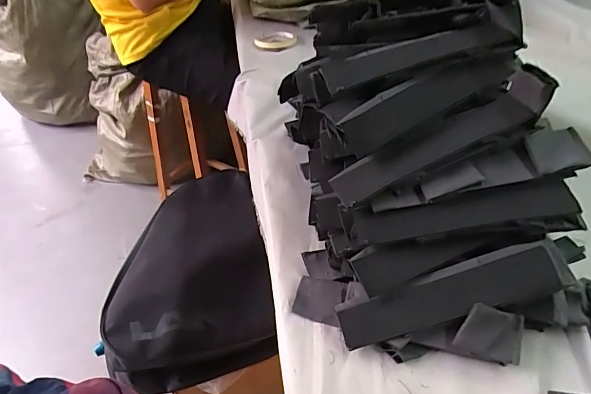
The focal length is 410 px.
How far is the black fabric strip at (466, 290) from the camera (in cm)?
36.8
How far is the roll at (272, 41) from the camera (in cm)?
91.5
